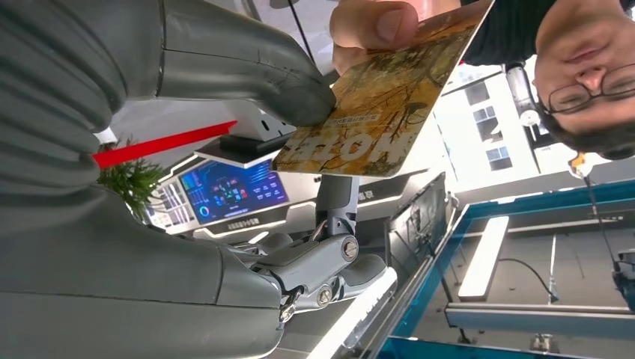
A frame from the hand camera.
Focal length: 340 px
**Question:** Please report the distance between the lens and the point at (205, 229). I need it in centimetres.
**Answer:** 642.3 cm

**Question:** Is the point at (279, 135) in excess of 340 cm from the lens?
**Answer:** no

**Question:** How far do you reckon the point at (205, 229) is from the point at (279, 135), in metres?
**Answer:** 5.506 m

